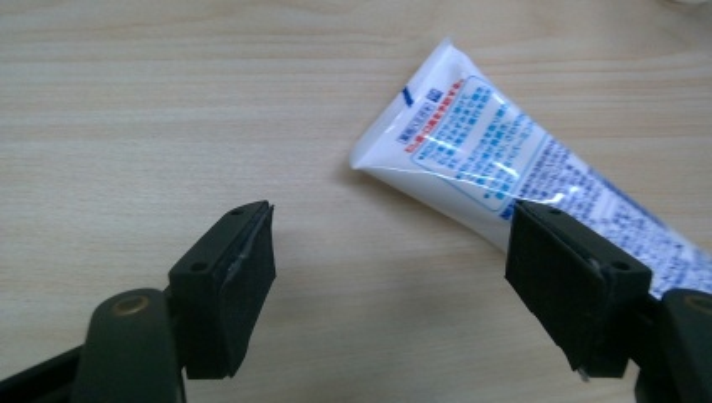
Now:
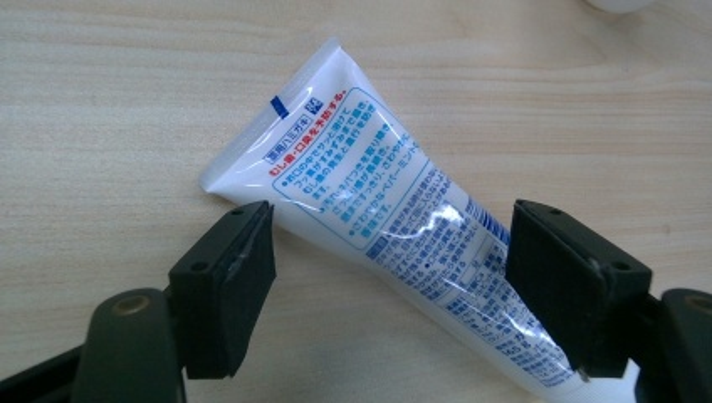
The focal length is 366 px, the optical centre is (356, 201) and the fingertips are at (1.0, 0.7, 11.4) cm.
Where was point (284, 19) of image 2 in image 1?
[397, 29]
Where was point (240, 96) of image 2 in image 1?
[369, 93]
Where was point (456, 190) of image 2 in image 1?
[575, 157]
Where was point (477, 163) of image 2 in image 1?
[575, 147]
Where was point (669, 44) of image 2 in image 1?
out of view
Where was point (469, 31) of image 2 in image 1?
[553, 30]
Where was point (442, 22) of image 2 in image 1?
[528, 24]
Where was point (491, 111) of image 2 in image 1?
[582, 99]
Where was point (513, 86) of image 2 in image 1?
[599, 76]
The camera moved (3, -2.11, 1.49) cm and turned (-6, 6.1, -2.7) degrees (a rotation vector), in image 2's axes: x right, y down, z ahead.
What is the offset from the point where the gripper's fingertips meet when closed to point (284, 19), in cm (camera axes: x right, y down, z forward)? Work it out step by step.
Same point in image 1: (397, 29)
Lens distortion: small
Without the rotation = (397, 29) rotated by (6, -6.1, 2.7) degrees = (368, -17)
Parallax in x = 368 - 284 = 84 px
Pixels from centre = 368 - 356 = 12 px
Depth = (focal length × move right - pixels from centre × move ahead) / parallax = (366 × 3 - 12 × 1.49) / 84 = (1098 - 17.88) / 84 = 1080.12 / 84 = 12.9 cm
Right of the camera = (x - centre x) × depth / focal length = (284 - 356) × 12.9 / 366 = -2.5 cm
Down from the camera = (y - centre y) × depth / focal length = (19 - 201) × 12.9 / 366 = -6.4 cm
Offset = (right, down, depth) - fingertips = (-2.5, -6.4, 12.9) - (1.0, 0.7, 11.4) = (-3.5, -7.1, 1.5) cm
Between the fingers? no
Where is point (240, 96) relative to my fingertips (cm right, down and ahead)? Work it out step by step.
Same point in image 1: (369, 93)
Lens distortion: small
Without the rotation = (369, 93) rotated by (6, -6.1, 2.7) degrees = (336, 50)
Parallax in x = 336 - 240 = 96 px
Pixels from centre = 336 - 356 = -20 px
Depth = (focal length × move right - pixels from centre × move ahead) / parallax = (366 × 3 - (-20) × 1.49) / 96 = (1098 - (-29.8)) / 96 = 1127.8 / 96 = 11.7 cm
Right of the camera = (x - centre x) × depth / focal length = (240 - 356) × 11.7 / 366 = -3.7 cm
Down from the camera = (y - centre y) × depth / focal length = (96 - 201) × 11.7 / 366 = -3.4 cm
Offset = (right, down, depth) - fingertips = (-3.7, -3.4, 11.7) - (1.0, 0.7, 11.4) = (-4.7, -4.1, 0.3) cm
Between the fingers? no
